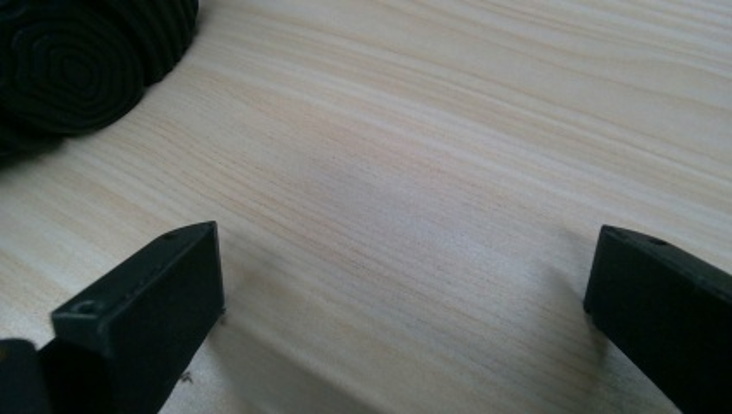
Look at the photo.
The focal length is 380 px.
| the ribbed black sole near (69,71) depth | 108 millimeters |
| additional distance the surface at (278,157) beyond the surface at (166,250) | 57 millimeters |
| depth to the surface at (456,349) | 98 millimeters |
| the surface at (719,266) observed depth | 107 millimeters |
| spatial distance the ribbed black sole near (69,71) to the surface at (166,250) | 81 millimeters |
